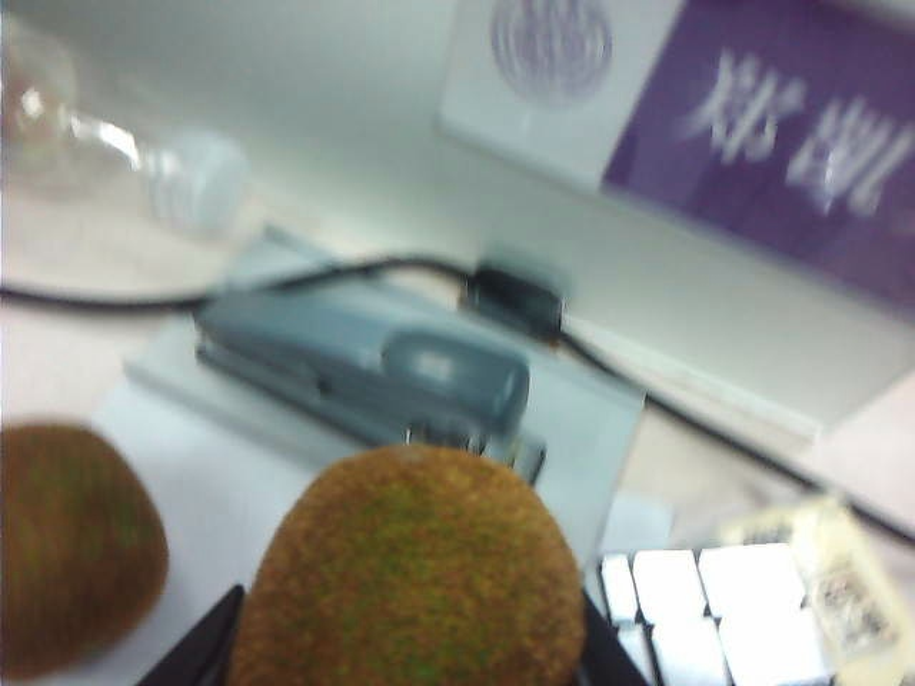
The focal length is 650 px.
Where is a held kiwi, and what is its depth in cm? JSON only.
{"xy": [408, 570], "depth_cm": 8.1}
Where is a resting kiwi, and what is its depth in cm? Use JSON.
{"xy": [73, 543], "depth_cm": 16.3}
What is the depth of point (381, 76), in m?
0.228
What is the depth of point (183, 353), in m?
0.249
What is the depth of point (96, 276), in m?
0.266
